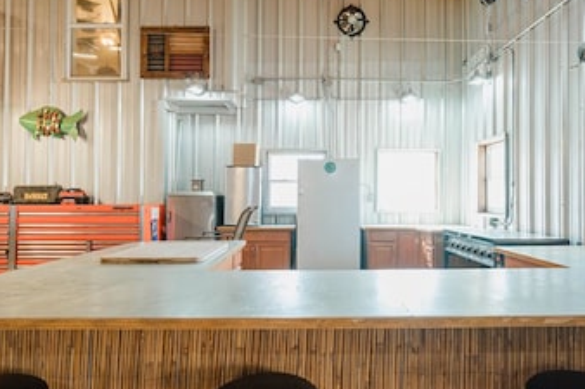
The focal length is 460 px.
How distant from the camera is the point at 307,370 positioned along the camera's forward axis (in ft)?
5.37

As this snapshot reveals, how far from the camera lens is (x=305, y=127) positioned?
6504mm

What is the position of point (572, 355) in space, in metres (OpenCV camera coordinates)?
(1.04, 0.60, 1.53)

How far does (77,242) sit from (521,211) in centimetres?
498

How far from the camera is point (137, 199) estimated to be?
20.3 ft

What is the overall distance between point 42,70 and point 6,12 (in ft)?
2.90

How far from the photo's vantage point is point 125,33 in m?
6.42

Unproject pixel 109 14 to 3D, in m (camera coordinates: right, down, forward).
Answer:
(-2.30, -2.30, 6.53)

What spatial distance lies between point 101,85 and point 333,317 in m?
5.98

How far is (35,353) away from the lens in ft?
5.65

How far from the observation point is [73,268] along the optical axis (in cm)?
226

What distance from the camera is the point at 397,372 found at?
161cm

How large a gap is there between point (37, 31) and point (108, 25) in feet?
3.01

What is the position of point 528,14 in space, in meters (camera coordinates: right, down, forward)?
(2.24, -1.68, 4.18)

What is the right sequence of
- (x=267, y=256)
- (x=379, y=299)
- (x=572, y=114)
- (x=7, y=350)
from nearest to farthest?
(x=379, y=299)
(x=7, y=350)
(x=572, y=114)
(x=267, y=256)

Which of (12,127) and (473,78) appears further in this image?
(12,127)

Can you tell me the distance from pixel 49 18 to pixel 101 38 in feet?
2.30

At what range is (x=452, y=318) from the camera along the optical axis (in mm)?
1195

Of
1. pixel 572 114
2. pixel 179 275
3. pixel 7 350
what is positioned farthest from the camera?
pixel 572 114

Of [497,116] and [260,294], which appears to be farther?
[497,116]

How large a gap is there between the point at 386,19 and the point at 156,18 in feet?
10.1

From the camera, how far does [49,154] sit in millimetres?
6414

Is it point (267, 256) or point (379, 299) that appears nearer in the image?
point (379, 299)
